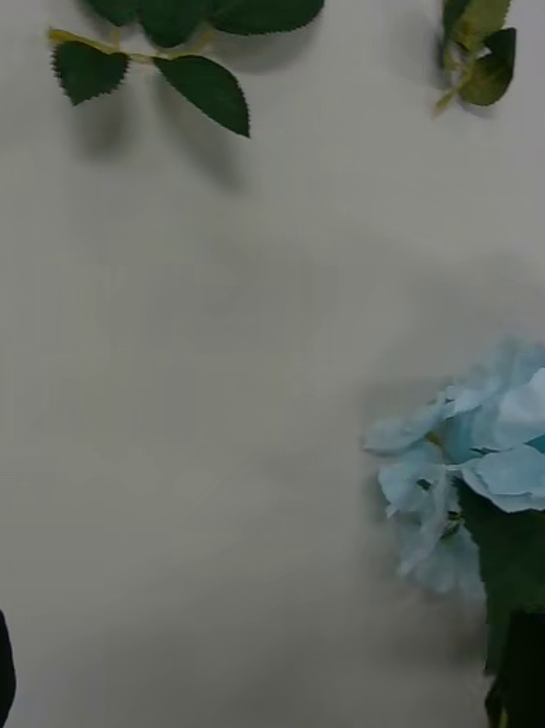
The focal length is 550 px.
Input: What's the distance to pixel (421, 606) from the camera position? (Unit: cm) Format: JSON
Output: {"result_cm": 27.6}
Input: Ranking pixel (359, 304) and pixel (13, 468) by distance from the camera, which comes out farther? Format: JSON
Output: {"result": "pixel (359, 304)"}
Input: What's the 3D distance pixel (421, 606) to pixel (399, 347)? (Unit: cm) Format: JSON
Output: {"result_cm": 12.9}
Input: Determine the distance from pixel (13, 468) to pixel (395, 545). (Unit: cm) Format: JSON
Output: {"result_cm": 17.8}
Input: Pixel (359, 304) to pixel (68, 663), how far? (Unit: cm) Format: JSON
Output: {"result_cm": 20.1}
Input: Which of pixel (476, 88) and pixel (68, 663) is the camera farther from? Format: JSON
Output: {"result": "pixel (476, 88)"}
